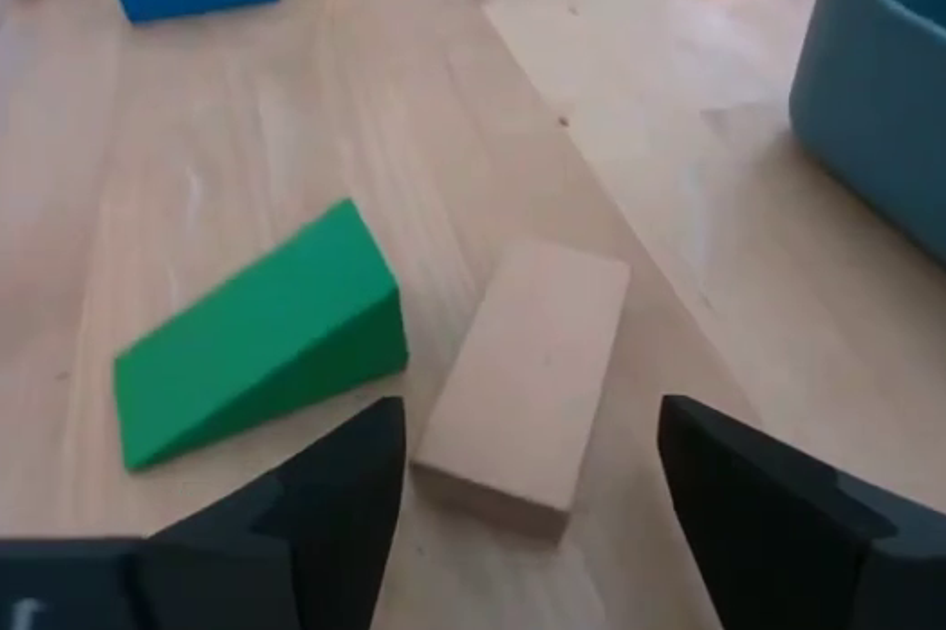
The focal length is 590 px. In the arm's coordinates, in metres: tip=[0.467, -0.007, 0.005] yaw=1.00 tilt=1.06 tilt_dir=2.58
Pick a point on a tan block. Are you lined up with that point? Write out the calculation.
Tan block: pixel (524, 383)
Going straight down, the gripper lands at: (529, 416)
Offset right in the image ~ 0.000 m
Offset up in the image ~ 0.006 m
Image right, in the arm's axes = (cos(yaw), sin(yaw)) = (cos(1.00), sin(1.00)) = (0.540, 0.841)
Image up, in the arm's axes = (-sin(yaw), cos(yaw)) = (-0.841, 0.540)
Move = offset right * image right + offset up * image up = 0.000 * (0.540, 0.841) + 0.006 * (-0.841, 0.540) = (-0.005, 0.003) m
Target = tip + move = (0.467, -0.007) + (-0.005, 0.003) = (0.462, -0.004) m
Length of the move = sqrt((-0.005)**2 + 0.003**2) = 0.006 m
Lined up (within 0.02 m)? 0.006 < 0.02, so yes
